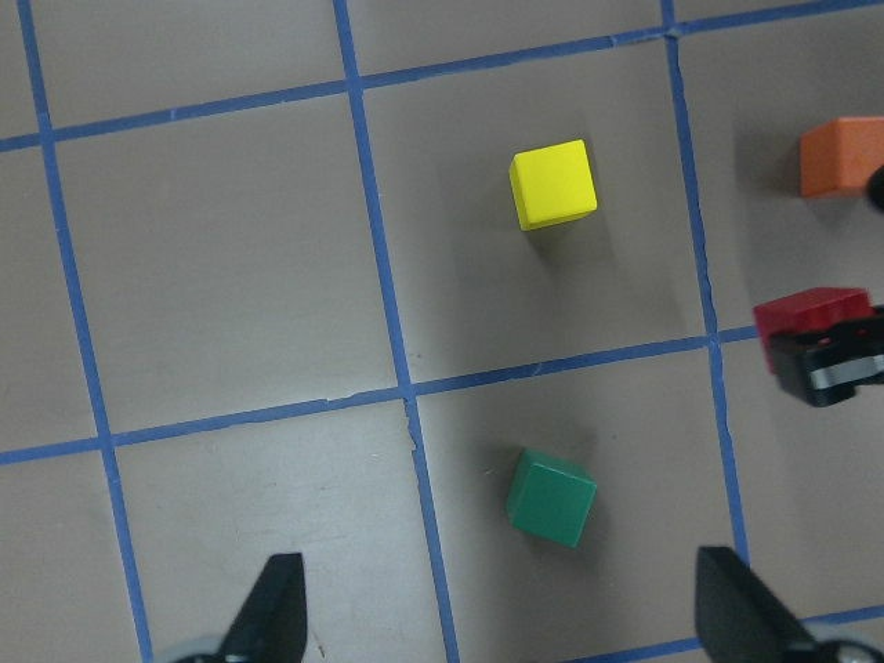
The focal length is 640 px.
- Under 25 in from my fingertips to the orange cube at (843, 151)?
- Yes.
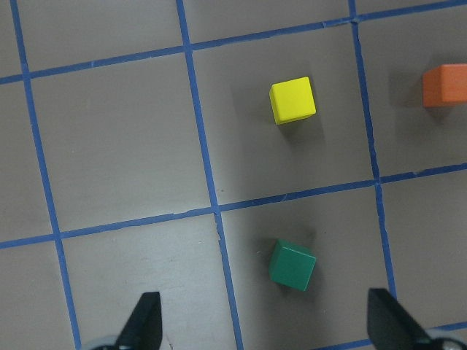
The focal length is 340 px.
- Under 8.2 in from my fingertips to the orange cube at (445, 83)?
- No.
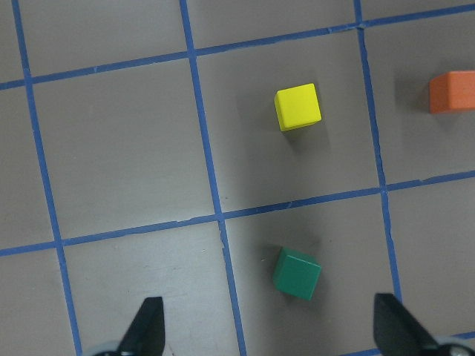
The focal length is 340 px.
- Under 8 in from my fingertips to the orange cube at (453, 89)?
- No.
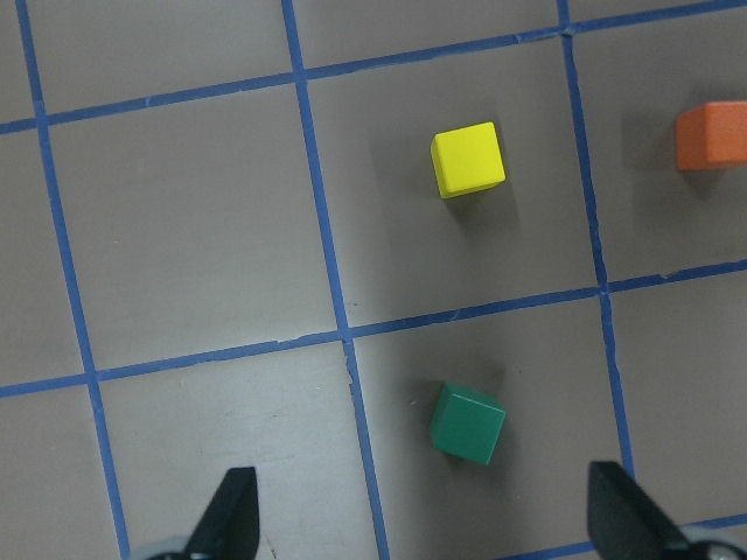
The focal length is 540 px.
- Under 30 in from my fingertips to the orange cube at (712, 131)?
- Yes.
